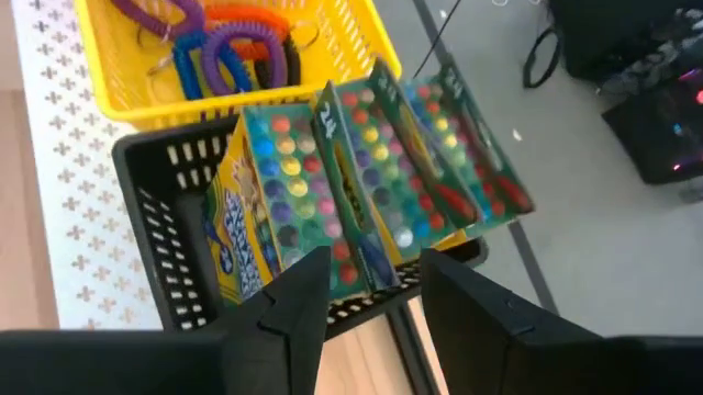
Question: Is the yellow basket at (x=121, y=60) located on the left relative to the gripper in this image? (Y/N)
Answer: Y

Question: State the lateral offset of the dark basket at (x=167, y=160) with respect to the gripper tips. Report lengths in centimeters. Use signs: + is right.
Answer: -9.8

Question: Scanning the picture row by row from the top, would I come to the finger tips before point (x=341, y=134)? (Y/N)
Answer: N

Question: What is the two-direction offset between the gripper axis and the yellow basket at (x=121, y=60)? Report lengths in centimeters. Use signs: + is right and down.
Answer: [-13.2, -6.0]

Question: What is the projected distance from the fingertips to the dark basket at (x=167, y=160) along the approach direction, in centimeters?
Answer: 7.0

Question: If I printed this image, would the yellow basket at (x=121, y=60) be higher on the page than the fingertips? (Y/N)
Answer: Y

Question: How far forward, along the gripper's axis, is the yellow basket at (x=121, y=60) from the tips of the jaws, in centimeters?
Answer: 10.7

